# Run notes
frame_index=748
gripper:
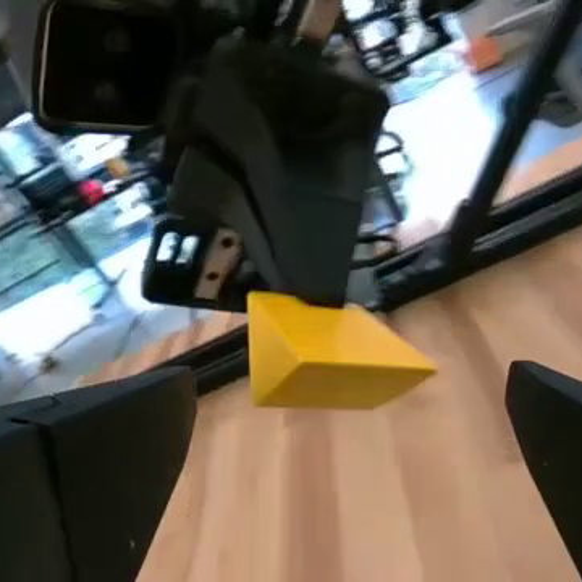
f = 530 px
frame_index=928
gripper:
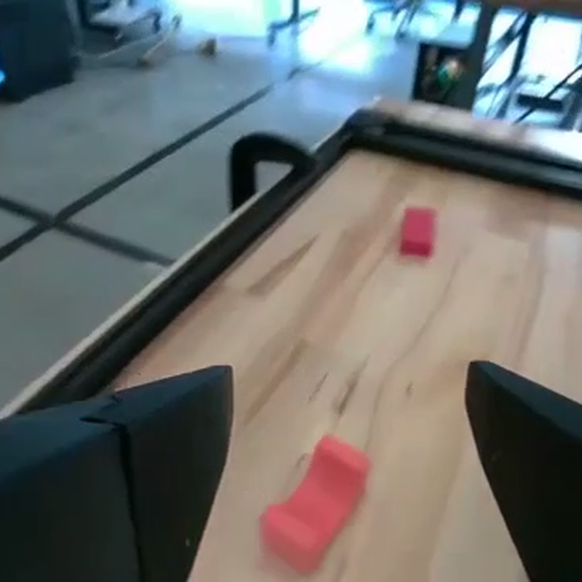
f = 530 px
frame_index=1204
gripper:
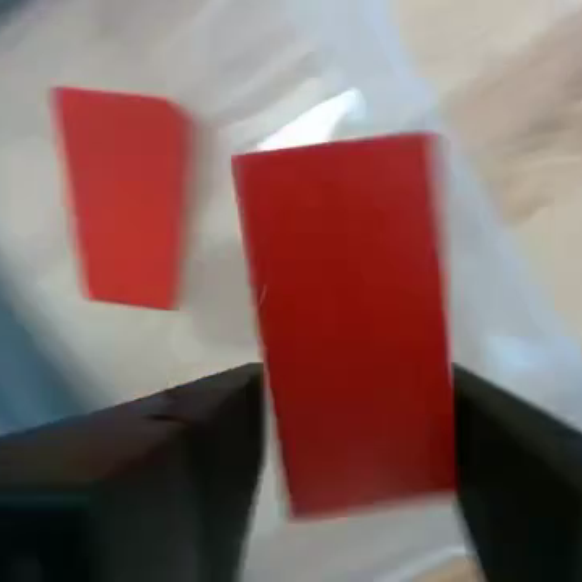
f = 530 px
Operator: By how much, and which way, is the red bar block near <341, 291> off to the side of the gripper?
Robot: Left by 4 mm
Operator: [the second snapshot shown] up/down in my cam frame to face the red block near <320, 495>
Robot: Down
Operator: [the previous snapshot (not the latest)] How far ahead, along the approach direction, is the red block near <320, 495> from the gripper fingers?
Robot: Approximately 131 mm
